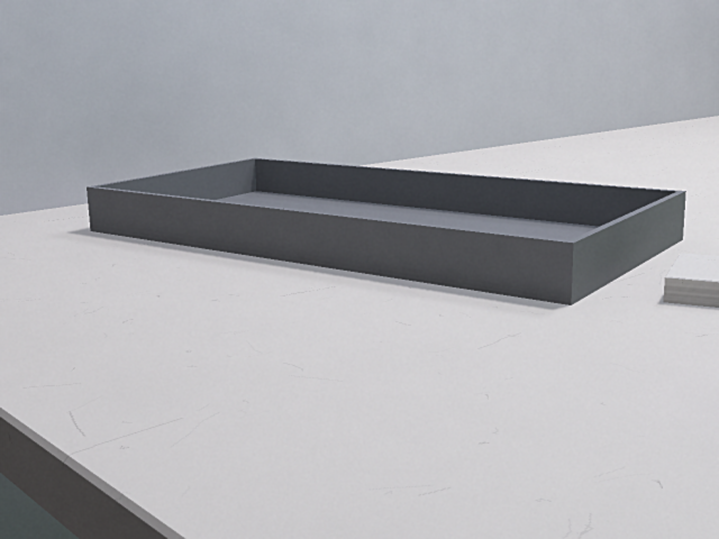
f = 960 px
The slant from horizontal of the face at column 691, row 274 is 2°.
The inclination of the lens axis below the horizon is 14°.
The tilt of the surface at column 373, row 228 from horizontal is 90°.
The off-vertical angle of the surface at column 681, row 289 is 0°.
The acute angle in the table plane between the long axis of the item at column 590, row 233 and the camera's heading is 54°.
